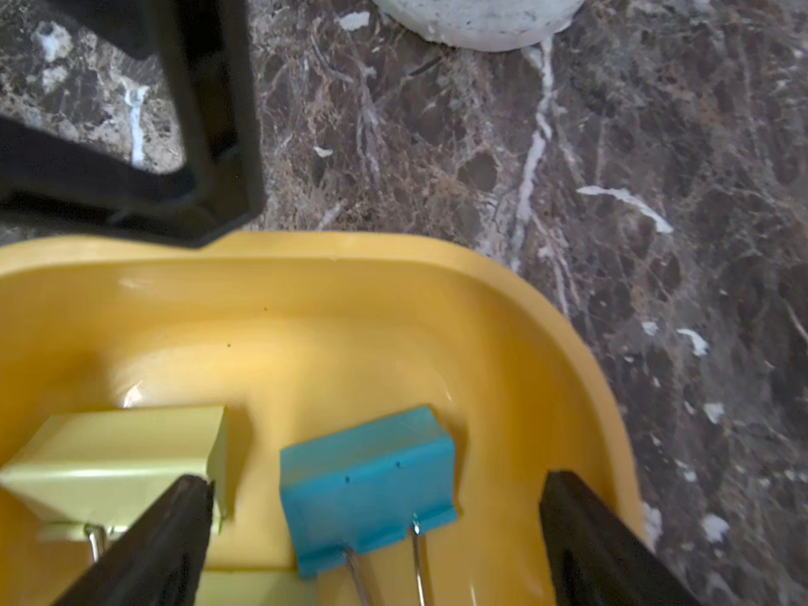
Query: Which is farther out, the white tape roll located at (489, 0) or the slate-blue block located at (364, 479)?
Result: The more distant is the white tape roll.
